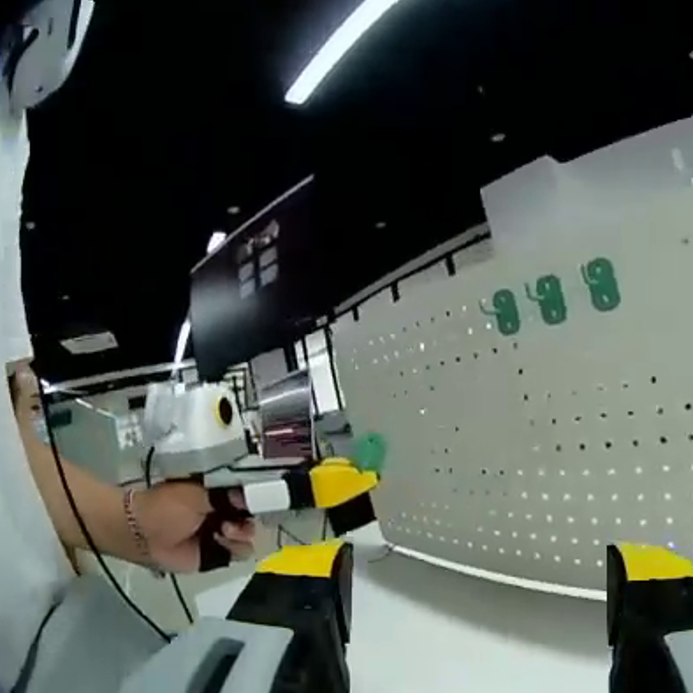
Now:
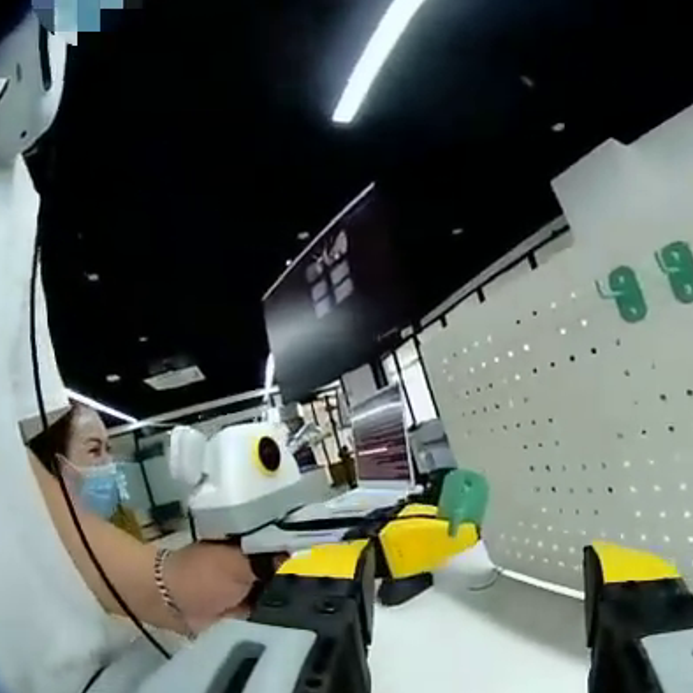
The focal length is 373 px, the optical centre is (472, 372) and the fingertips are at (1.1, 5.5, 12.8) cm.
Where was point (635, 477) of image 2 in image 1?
[521, 463]
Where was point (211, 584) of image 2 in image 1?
[175, 516]
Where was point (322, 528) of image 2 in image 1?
[265, 470]
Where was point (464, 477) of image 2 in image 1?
[368, 436]
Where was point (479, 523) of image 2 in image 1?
[379, 473]
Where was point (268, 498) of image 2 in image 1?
[222, 446]
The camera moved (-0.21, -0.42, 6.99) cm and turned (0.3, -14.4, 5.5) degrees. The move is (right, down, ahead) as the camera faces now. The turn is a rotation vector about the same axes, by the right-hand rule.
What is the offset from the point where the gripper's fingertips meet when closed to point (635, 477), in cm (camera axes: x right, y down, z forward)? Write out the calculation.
In image 1: (521, 463)
Lens distortion: too large to triangulate
Depth by eye ~ 29.7 cm
Right of the camera ~ 14.4 cm
Down from the camera ~ 9.3 cm
From the fingertips = (right, down, depth) - fingertips = (14.4, 9.3, 29.7) - (1.1, 5.5, 12.8) = (13.3, 3.8, 16.9) cm
Would the fingertips close on that exact spot? no
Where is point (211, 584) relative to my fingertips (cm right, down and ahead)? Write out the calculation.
In image 1: (175, 516)
Lens distortion: too large to triangulate
Depth by eye ~ 15.2 cm
Right of the camera ~ -15.4 cm
Down from the camera ~ 12.5 cm
From the fingertips = (right, down, depth) - fingertips = (-15.4, 12.5, 15.2) - (1.1, 5.5, 12.8) = (-16.5, 7.0, 2.4) cm
Would the fingertips close on that exact spot? no
